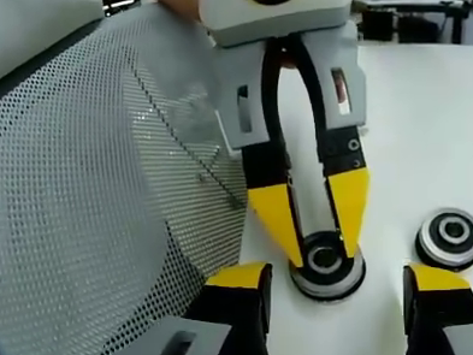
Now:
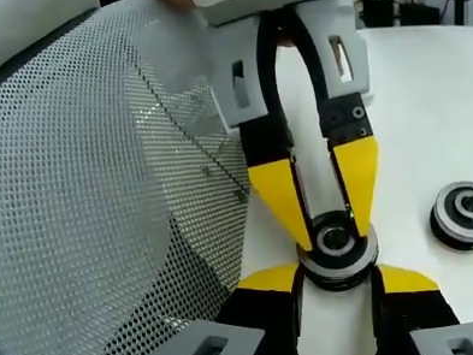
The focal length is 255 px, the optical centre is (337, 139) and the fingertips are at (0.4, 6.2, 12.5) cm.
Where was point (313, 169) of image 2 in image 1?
[308, 189]
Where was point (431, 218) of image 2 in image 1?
[416, 241]
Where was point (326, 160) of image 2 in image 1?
[321, 184]
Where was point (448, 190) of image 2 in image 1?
[433, 216]
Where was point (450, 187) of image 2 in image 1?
[436, 212]
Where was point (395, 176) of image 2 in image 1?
[384, 199]
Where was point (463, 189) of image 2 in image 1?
[448, 215]
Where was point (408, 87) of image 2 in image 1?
[402, 109]
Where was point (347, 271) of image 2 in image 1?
[334, 287]
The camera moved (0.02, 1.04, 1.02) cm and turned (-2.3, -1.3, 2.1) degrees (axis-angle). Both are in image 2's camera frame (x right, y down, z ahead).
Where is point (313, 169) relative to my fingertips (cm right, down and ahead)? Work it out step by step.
Match in image 1: (308, 189)
Lens distortion: too large to triangulate
Estimated depth ≈ 19.2 cm
Right of the camera = (x - centre x) · depth / focal length = (313 - 337) · 19.2 / 255 = -1.8 cm
Down from the camera = (y - centre y) · depth / focal length = (169 - 139) · 19.2 / 255 = 2.3 cm
From the fingertips = (right, down, depth) - fingertips = (-1.8, 2.3, 19.2) - (0.4, 6.2, 12.5) = (-2.2, -3.9, 6.7) cm
Between the fingers? no
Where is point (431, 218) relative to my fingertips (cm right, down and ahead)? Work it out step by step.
Match in image 1: (416, 241)
Lens distortion: too large to triangulate
Estimated depth ≈ 13.7 cm
Right of the camera ≈ 5.5 cm
Down from the camera ≈ 4.6 cm
From the fingertips = (right, down, depth) - fingertips = (5.5, 4.6, 13.7) - (0.4, 6.2, 12.5) = (5.1, -1.6, 1.2) cm
Between the fingers? no
